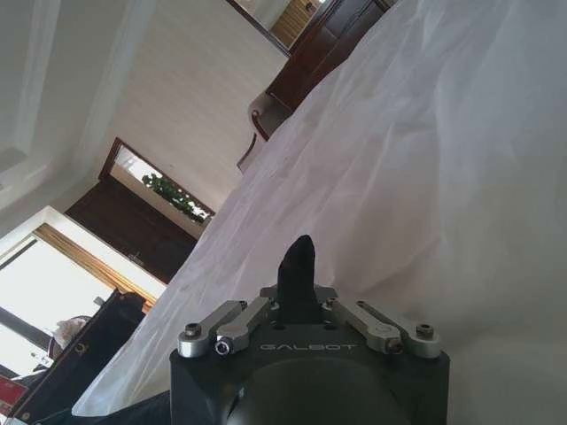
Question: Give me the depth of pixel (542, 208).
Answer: The z-distance from the camera to pixel (542, 208) is 5.1 inches.

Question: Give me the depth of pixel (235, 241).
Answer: The z-distance from the camera to pixel (235, 241) is 23.2 inches.

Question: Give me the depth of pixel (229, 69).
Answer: The z-distance from the camera to pixel (229, 69) is 140.3 inches.

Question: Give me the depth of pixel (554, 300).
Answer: The z-distance from the camera to pixel (554, 300) is 4.3 inches.

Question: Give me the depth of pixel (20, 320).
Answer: The z-distance from the camera to pixel (20, 320) is 179.3 inches.

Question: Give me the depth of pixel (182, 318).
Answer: The z-distance from the camera to pixel (182, 318) is 20.0 inches.

